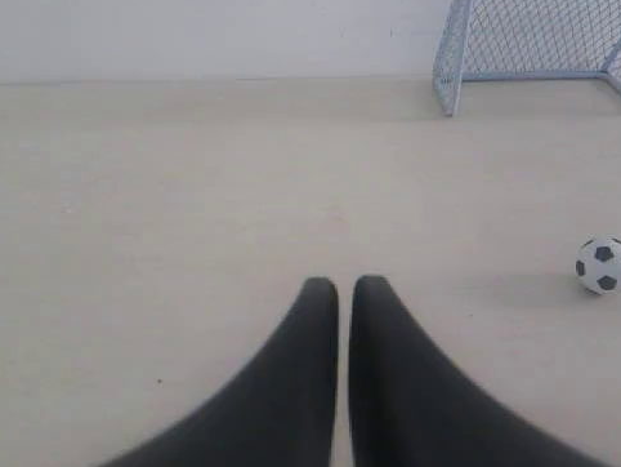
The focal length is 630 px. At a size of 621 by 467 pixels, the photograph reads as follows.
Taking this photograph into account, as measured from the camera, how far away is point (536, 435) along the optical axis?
6.7 centimetres

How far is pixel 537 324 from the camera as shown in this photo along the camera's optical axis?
1.231 feet

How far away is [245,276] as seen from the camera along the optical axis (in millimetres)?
416

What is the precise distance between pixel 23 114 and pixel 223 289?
1.088ft

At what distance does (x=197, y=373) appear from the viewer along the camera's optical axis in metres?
0.353

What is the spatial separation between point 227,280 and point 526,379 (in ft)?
0.621

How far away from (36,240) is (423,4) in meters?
0.427

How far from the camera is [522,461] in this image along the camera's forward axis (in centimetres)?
6.0

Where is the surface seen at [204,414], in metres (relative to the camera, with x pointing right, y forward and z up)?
(-0.011, 0.072, -0.020)

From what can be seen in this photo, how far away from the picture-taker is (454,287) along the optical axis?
40.3 cm

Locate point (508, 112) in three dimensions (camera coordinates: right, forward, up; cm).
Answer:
(19.3, 60.4, 11.7)

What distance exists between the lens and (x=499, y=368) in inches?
13.76

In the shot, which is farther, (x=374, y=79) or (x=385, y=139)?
(x=374, y=79)

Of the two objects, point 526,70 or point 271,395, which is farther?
point 526,70

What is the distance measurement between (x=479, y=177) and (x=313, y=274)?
179 millimetres

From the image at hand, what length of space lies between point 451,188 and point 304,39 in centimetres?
25.9

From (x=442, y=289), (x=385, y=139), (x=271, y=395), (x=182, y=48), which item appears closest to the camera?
(x=271, y=395)

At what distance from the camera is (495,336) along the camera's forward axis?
36.9cm

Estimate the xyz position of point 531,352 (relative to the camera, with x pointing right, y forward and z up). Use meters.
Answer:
(0.124, 0.358, -0.067)

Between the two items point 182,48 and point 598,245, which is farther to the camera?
point 182,48

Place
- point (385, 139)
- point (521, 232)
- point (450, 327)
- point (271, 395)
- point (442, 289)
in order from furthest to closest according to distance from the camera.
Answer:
point (385, 139), point (521, 232), point (442, 289), point (450, 327), point (271, 395)

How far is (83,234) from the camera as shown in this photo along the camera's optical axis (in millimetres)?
458

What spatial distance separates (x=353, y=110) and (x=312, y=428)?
0.564 m
